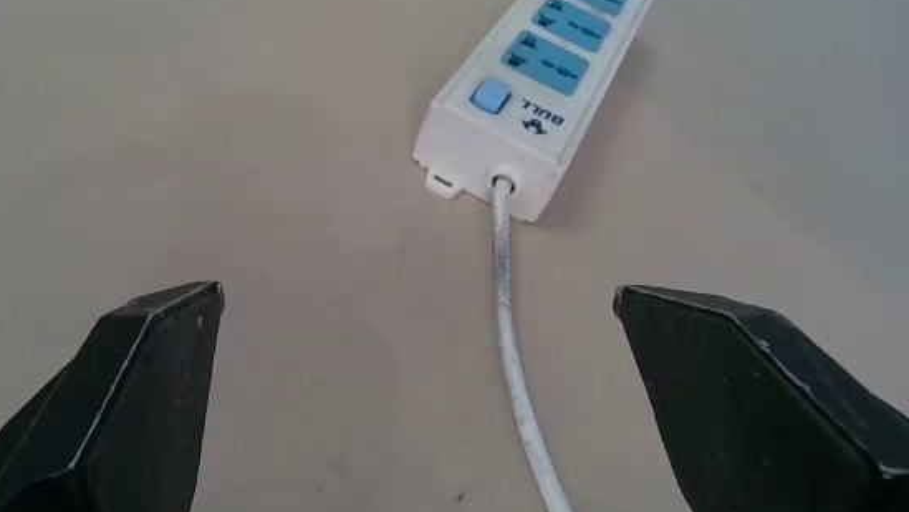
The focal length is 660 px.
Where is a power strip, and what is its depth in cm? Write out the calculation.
Location: (514, 115)
Edge pixels: (471, 55), (592, 116)
Size in pixels = sqrt((592 - 471)^2 + (116 - 55)^2) = 136 px
Actual size ≈ 5.1 cm
Depth = focal length * actual size / size in pixels = 660 * 5.1 / 136 = 24.7 cm
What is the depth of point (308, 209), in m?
0.23
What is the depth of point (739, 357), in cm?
7.3
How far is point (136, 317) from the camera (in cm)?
7.6
